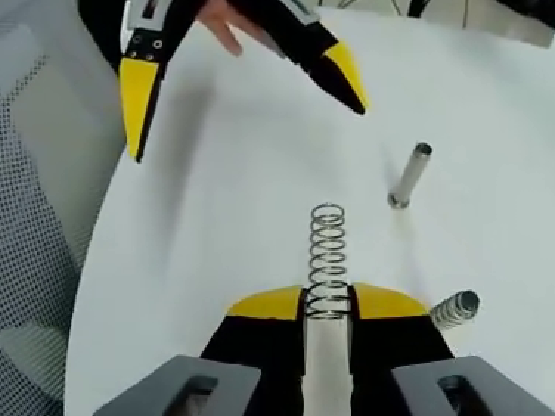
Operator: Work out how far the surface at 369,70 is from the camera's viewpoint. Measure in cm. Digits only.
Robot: 32.1
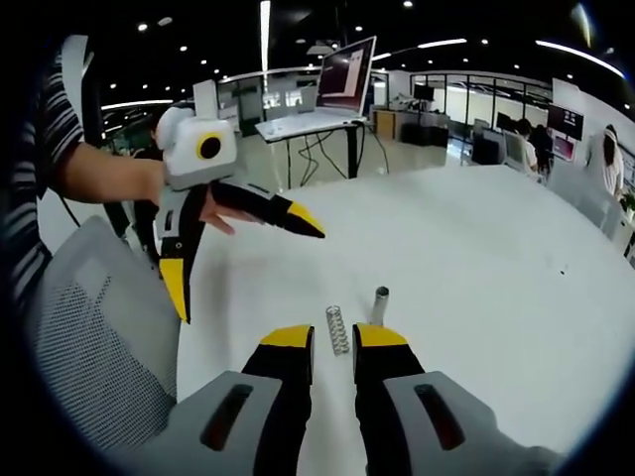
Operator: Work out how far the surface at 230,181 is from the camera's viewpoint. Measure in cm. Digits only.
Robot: 20.6
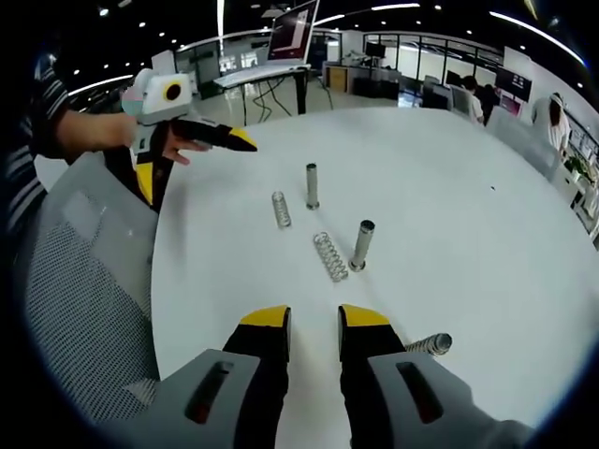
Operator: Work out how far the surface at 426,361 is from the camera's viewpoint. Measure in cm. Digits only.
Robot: 4.6
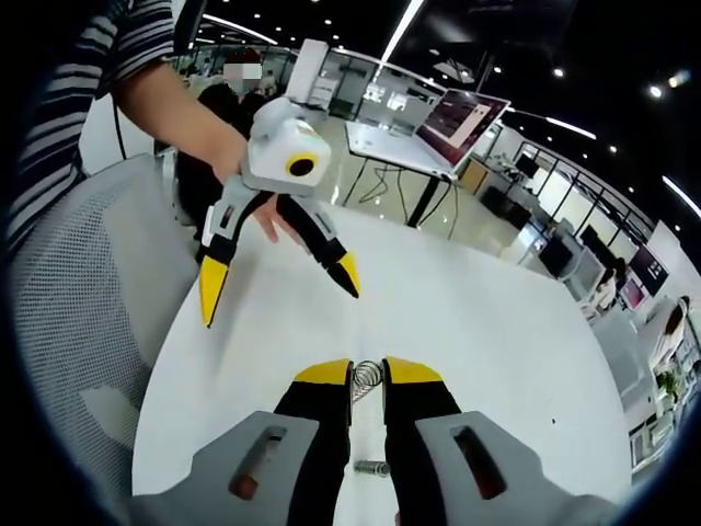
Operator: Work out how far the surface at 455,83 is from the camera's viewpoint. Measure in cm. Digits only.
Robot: 391.0
